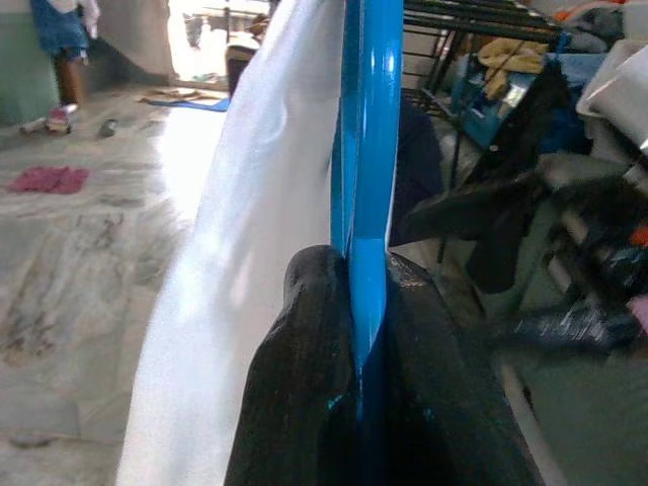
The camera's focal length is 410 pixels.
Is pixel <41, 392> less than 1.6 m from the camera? Yep.
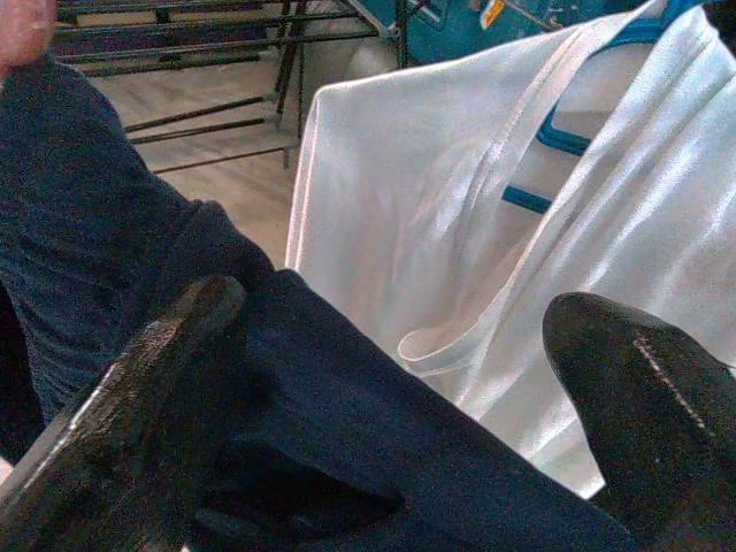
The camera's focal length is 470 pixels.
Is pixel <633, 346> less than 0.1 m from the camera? Yep.
